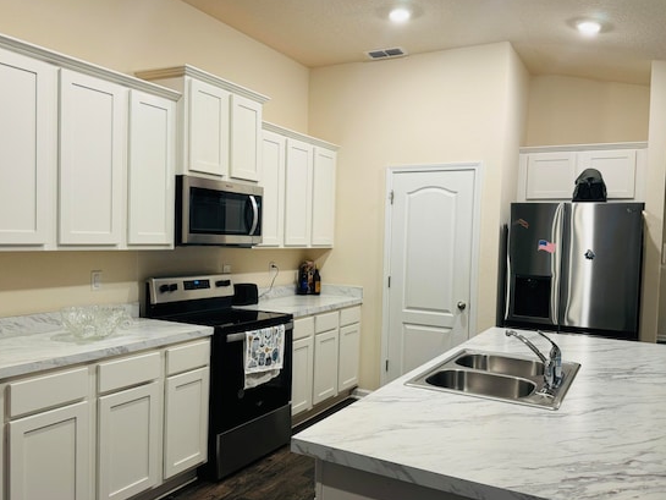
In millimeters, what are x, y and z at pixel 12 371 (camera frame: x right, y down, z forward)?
(-1206, 456, 2095)

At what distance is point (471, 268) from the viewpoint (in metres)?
4.28

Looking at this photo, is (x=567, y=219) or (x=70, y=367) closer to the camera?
(x=70, y=367)

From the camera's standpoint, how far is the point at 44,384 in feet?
7.29

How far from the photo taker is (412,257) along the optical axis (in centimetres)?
455

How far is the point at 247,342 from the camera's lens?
3219 mm

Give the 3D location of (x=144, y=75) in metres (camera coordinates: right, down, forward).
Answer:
(-1.10, -1.02, 3.25)

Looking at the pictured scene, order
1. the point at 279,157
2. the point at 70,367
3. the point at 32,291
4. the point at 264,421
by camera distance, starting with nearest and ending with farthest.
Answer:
1. the point at 70,367
2. the point at 32,291
3. the point at 264,421
4. the point at 279,157

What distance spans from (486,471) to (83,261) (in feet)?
8.08

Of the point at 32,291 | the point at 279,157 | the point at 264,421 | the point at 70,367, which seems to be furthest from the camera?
the point at 279,157

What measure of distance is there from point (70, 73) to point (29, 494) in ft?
6.02

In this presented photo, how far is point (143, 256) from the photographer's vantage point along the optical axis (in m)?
3.34

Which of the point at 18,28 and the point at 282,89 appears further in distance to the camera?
the point at 282,89

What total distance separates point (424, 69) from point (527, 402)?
3.35 m

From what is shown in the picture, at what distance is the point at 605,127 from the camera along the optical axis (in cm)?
453

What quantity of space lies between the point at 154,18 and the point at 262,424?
2.60 meters

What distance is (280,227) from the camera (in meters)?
4.25

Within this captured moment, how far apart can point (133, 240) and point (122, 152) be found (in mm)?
461

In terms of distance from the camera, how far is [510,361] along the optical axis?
2474 millimetres

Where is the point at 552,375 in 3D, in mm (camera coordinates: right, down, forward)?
(811, 464, 2010)

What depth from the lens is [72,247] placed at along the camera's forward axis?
265cm

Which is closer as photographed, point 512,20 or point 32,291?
point 32,291

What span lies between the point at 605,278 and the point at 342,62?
2.77 metres
